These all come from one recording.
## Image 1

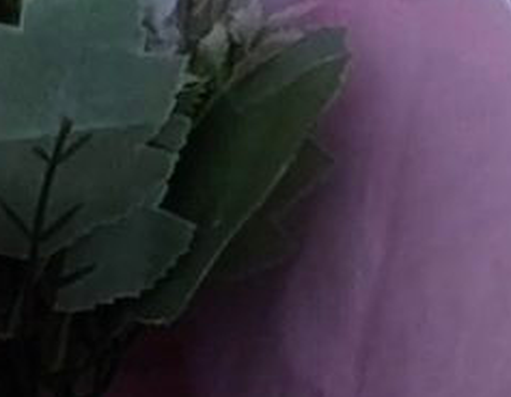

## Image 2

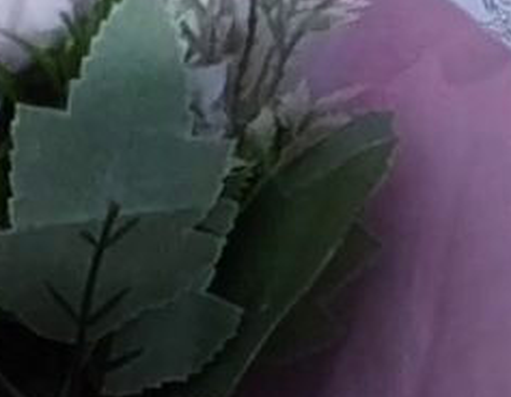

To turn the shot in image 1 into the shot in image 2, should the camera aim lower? No
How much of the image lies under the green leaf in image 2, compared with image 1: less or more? Less
